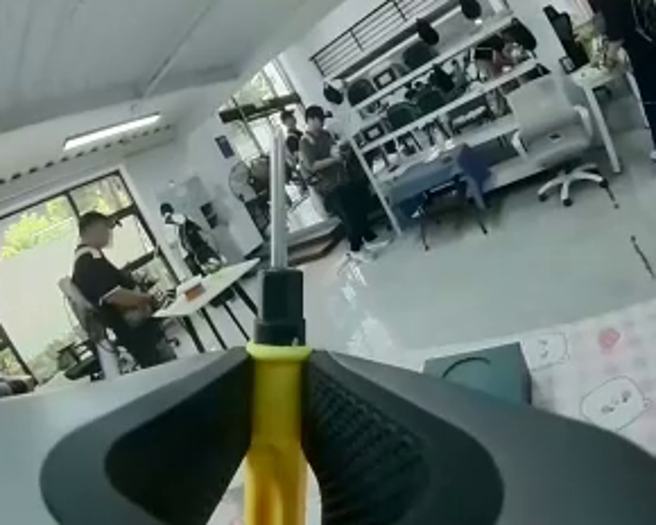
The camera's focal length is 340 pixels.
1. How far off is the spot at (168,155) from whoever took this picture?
500.4 centimeters
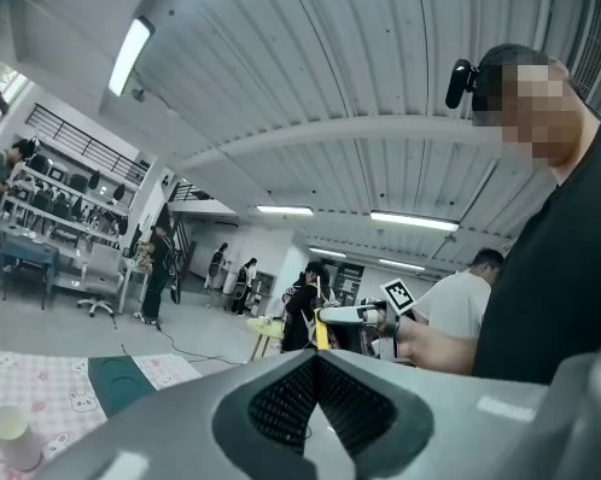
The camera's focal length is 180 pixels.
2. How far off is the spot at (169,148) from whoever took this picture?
295.6 centimeters
